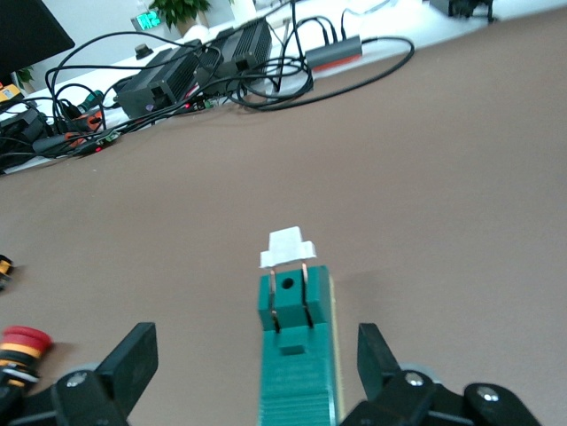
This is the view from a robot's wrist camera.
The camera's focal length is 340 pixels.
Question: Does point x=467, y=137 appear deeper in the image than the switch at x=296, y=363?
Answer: yes

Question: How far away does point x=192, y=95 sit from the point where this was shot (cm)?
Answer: approximately 60.5 cm

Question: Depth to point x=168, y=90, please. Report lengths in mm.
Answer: approximately 661 mm

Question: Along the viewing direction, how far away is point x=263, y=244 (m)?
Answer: approximately 0.326 m

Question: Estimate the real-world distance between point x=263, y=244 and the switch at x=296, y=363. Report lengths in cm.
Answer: approximately 14.2 cm

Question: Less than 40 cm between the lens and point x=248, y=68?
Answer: no

